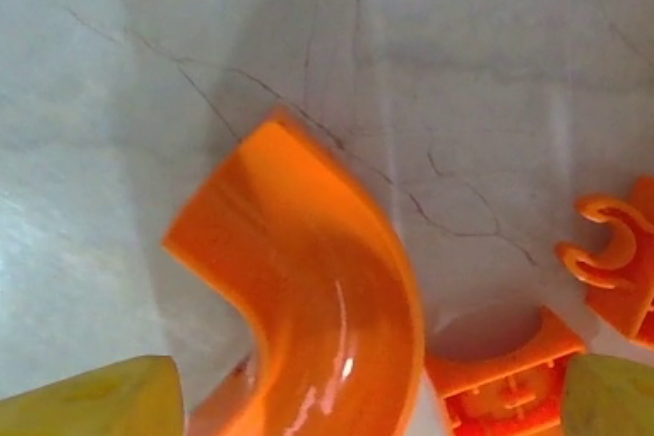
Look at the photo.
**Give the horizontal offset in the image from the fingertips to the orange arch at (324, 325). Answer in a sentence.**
To be in line with the orange arch at (324, 325), the fingertips should slide 0.8cm to the left.

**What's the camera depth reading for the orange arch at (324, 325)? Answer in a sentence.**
The picture puts the orange arch at (324, 325) at a depth of 12.9cm.

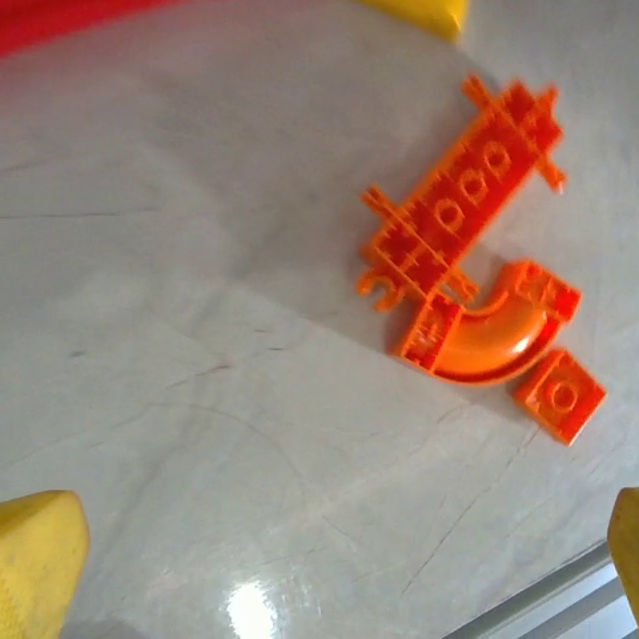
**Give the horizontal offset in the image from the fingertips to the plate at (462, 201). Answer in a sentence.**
To be in line with the plate at (462, 201), the fingertips should slide 4.9cm to the right.

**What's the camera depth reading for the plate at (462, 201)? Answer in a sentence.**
The picture puts the plate at (462, 201) at a depth of 21.2cm.

